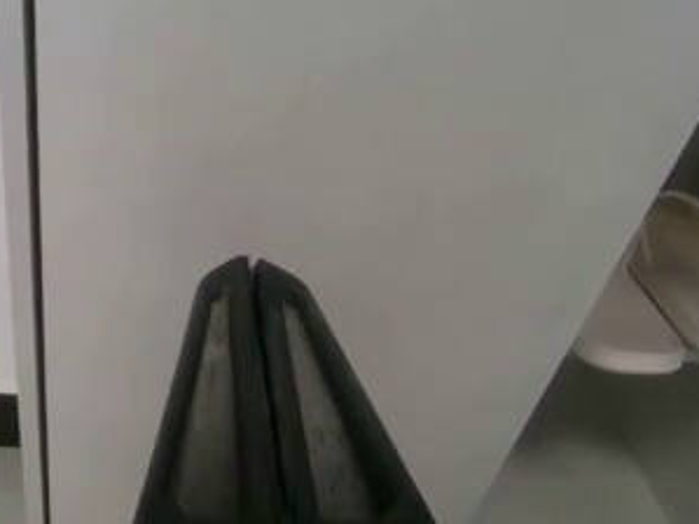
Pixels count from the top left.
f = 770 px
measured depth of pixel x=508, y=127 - 25.4cm
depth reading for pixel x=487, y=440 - 35.6cm
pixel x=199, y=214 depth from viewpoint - 24.3cm
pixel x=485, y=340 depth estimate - 31.2cm
